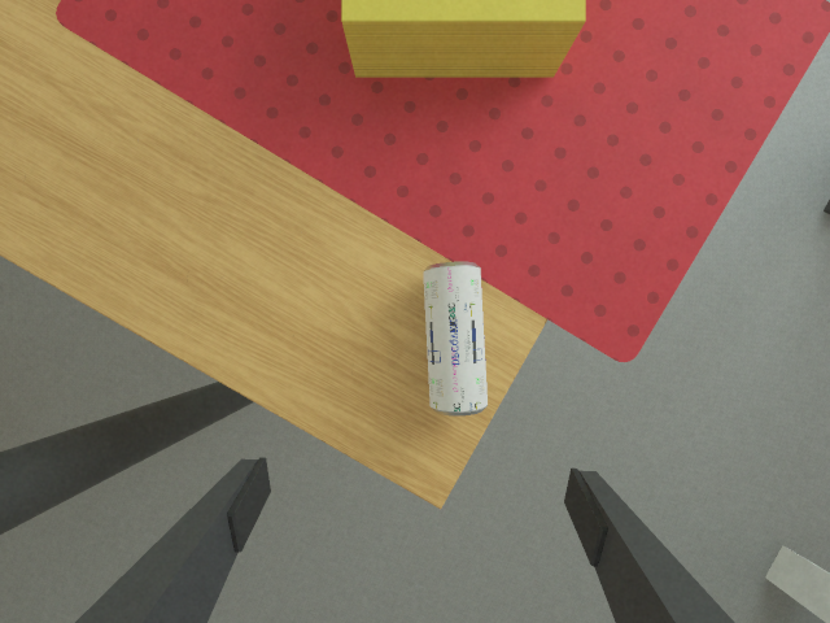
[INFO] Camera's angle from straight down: 1 deg
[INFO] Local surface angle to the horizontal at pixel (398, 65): 90 deg
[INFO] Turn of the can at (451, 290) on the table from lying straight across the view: 87 deg
